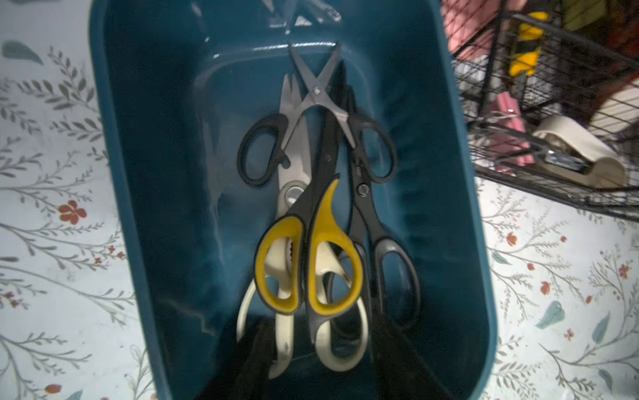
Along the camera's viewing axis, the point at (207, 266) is 14.4 cm out.
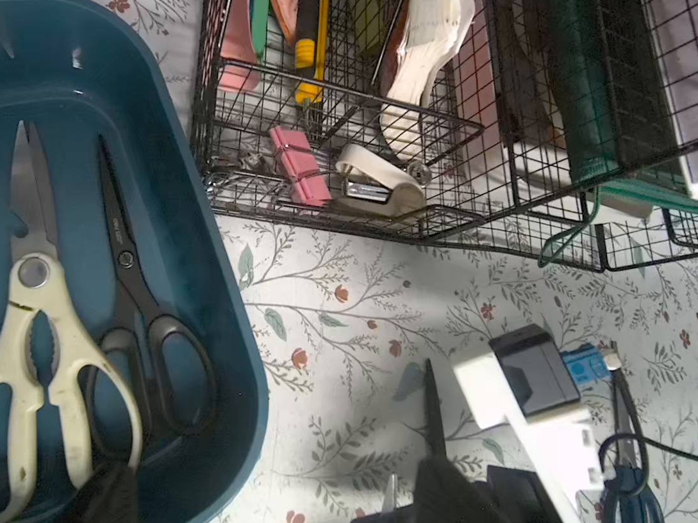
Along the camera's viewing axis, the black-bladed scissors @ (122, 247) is 23.0 cm out.
